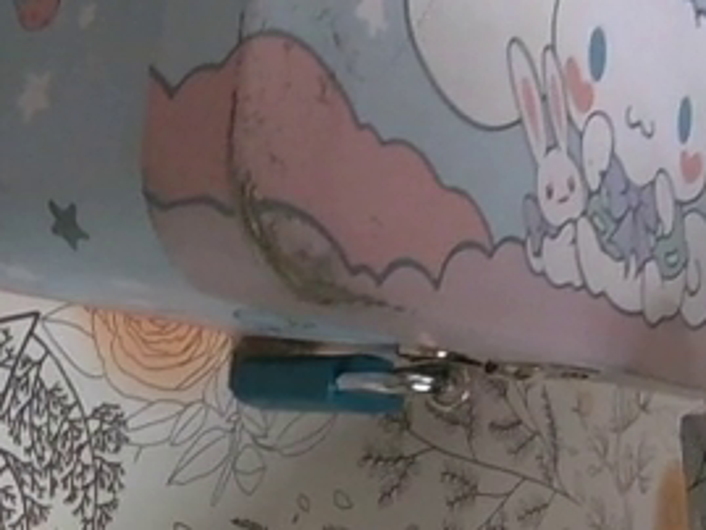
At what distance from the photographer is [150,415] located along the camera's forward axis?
18.4 cm

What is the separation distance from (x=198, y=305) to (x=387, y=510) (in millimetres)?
125

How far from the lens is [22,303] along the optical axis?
0.164 m

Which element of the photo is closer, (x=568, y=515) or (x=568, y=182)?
(x=568, y=182)

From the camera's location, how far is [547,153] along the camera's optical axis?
147mm

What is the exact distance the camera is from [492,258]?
0.442ft

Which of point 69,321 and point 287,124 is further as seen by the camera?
point 69,321

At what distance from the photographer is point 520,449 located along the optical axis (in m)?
0.290

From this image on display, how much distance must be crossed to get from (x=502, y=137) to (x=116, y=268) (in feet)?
0.174

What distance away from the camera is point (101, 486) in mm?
175

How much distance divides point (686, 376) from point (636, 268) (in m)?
0.030

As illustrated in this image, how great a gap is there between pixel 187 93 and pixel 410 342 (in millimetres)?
52

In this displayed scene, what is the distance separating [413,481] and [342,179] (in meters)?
0.151

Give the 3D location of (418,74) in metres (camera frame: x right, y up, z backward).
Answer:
(0.007, 0.022, -0.123)

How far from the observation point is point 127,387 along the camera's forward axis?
18.0cm

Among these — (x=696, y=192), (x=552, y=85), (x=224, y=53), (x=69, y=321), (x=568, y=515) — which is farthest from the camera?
(x=568, y=515)

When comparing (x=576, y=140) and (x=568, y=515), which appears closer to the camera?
(x=576, y=140)

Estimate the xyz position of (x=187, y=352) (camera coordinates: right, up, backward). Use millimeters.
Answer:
(-31, -17, -192)

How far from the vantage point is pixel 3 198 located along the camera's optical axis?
0.128m

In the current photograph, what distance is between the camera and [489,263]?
13.4cm

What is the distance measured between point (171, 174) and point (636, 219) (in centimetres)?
9.2

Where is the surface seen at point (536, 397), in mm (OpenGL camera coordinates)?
(53, -39, -298)

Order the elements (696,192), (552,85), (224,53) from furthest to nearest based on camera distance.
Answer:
1. (696,192)
2. (552,85)
3. (224,53)
